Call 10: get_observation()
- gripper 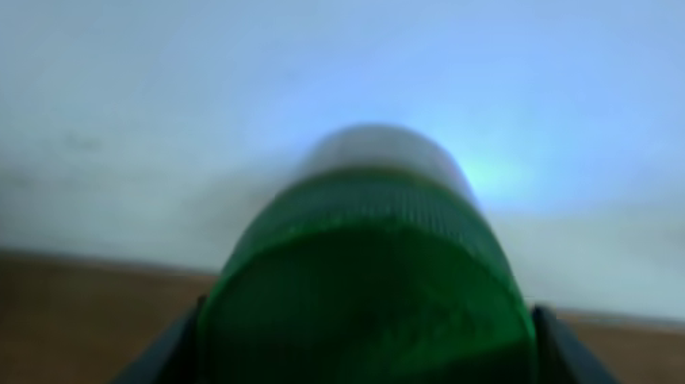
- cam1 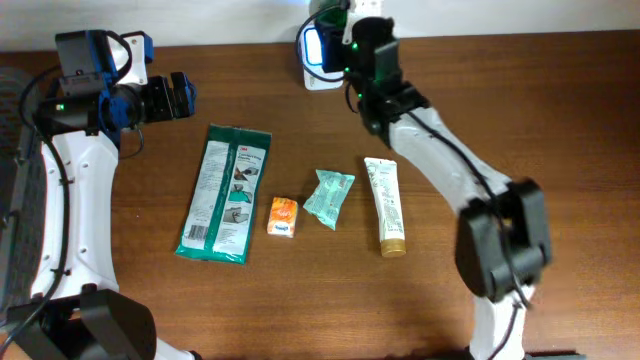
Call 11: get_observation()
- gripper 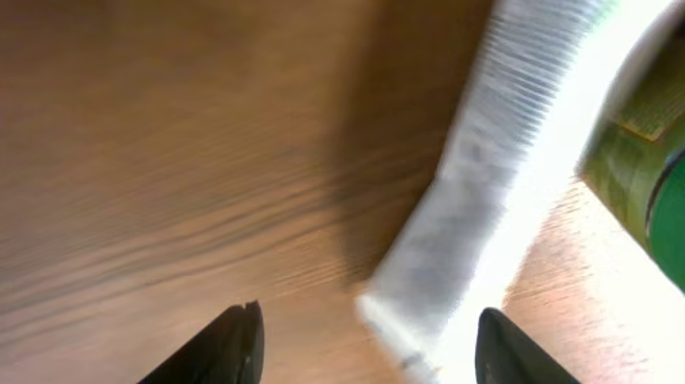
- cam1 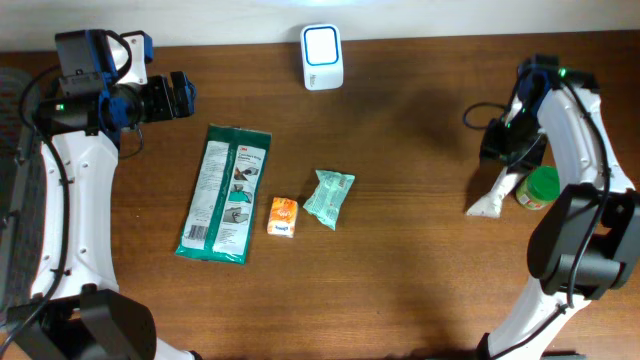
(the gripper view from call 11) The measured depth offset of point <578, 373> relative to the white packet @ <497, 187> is 5.2 cm.
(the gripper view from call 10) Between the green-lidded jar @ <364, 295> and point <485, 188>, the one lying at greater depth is point <485, 188>.
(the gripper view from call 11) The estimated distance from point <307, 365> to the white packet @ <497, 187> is 14.3 cm.
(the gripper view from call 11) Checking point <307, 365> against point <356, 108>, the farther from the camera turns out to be point <307, 365>.
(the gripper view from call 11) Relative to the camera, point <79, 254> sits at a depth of 21.7 cm.
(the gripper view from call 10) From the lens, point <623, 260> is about 29.8 cm away.
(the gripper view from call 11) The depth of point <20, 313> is 24.0 cm.
